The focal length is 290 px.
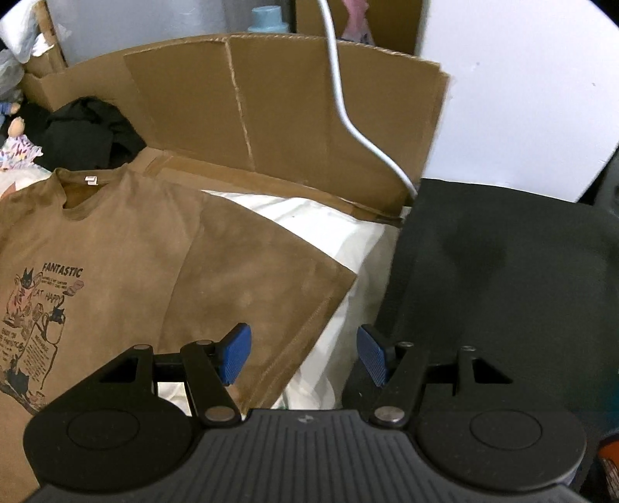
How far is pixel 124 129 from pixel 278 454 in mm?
637

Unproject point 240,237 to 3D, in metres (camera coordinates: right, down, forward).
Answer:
(-0.082, -0.027, 0.332)

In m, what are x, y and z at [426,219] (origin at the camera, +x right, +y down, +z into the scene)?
(0.110, -0.039, 0.251)

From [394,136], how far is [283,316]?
223mm

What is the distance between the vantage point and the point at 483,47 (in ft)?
0.539

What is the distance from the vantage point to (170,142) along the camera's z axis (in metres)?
0.448

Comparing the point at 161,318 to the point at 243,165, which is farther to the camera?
the point at 243,165

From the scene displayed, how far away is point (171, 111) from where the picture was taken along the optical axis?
370mm

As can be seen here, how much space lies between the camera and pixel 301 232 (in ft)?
1.113

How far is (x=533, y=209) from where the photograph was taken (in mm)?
217

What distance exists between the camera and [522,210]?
22.1 cm

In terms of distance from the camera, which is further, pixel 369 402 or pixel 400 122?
pixel 400 122

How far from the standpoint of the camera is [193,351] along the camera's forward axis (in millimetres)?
81

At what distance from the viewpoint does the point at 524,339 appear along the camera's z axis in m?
0.163

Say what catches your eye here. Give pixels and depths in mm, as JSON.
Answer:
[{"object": "brown printed cotton T-shirt", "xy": [116, 248], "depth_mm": 327}, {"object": "dark folded garment", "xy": [503, 271], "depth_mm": 189}, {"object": "white bedsheet", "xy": [329, 240], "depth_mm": 336}]

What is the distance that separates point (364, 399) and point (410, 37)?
58.4 cm

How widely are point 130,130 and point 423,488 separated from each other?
0.657m

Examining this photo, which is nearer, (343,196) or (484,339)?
(484,339)
